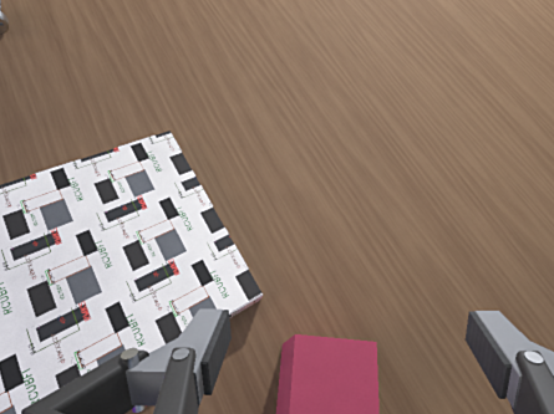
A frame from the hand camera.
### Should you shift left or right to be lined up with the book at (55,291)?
Left, judging by the image.

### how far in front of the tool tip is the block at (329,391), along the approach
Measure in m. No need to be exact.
0.05 m.

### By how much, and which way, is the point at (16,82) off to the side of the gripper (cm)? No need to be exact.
28 cm to the left.

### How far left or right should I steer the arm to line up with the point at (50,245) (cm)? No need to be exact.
Maybe 19 cm to the left.

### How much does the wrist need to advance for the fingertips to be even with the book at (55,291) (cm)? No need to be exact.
Roughly 8 cm ahead of the tips.

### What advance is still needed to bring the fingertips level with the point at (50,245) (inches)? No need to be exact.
About 4 in.

